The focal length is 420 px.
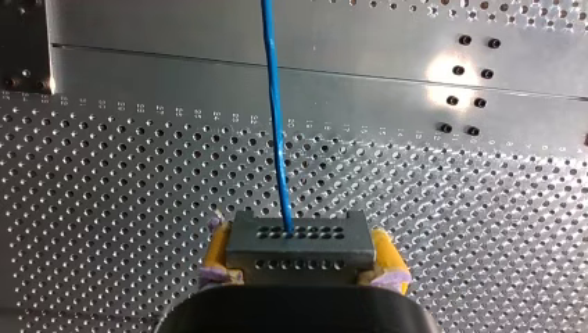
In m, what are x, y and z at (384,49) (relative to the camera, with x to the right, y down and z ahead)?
(0.091, -0.131, 0.425)

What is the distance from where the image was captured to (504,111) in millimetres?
446

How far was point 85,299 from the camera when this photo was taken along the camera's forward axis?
20.21 inches

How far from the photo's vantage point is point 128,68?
42.9cm

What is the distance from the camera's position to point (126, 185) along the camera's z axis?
468 mm

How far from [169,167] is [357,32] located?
0.803 feet

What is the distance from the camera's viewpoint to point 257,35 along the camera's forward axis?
0.420 metres

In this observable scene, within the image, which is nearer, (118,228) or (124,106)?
(124,106)

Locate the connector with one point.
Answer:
(298, 240)

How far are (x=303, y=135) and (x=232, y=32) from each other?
0.127 m

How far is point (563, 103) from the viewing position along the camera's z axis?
0.444m

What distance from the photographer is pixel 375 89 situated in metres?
0.437

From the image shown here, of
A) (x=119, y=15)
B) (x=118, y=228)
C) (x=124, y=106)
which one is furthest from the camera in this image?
(x=118, y=228)

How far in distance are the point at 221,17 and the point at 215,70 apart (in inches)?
2.01

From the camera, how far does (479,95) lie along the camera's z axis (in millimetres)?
440

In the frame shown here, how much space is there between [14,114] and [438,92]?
0.448m

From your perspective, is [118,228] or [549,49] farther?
[118,228]

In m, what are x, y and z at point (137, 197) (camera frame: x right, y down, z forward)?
(-0.178, 0.022, 0.472)
